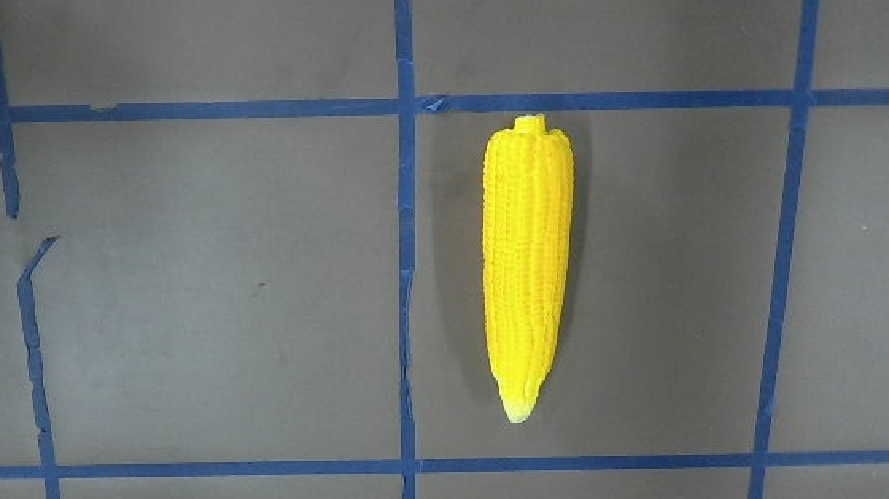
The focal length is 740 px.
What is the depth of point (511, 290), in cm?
42.3
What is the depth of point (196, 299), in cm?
46.9
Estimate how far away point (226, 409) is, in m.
0.487
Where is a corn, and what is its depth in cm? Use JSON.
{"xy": [527, 162], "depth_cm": 40.5}
